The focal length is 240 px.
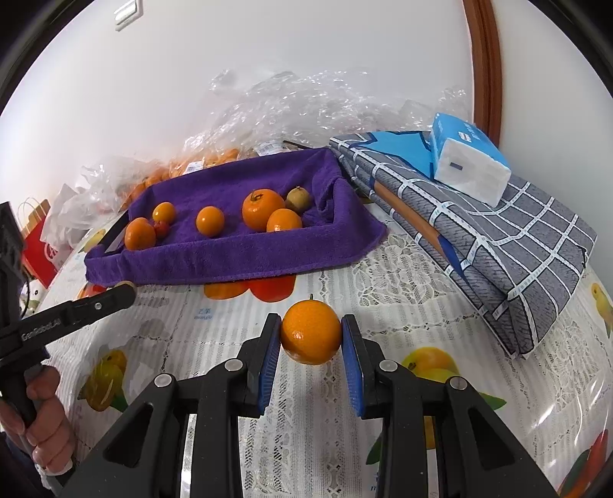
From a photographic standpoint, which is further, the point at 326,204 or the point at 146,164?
the point at 146,164

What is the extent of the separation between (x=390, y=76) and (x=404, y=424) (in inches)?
21.60

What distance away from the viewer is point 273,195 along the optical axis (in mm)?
215

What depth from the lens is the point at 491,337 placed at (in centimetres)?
12.2

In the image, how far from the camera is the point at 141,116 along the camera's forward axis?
1.257 ft

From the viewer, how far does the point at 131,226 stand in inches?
8.70

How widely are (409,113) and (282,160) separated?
0.960 ft

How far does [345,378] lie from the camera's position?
125mm

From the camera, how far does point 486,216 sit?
0.186 meters

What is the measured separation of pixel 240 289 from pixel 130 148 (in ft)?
1.898

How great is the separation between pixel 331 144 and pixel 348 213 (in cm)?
16.5

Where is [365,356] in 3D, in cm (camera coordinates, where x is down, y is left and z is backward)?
(3.7, -2.1, -8.4)

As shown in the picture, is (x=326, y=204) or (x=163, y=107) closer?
(x=326, y=204)

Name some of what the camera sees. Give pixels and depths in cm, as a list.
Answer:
- folded checked cloth (498, 238): 15.5 cm
- tissue pack (467, 161): 19.1 cm
- tiny red fruit (162, 229): 25.3 cm
- table (402, 268): 18.1 cm

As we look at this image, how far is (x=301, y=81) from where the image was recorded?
369 millimetres

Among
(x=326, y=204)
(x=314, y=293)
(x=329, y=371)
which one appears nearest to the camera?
(x=329, y=371)

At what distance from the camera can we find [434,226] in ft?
0.533

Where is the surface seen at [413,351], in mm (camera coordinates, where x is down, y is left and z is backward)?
(56, -63, -129)
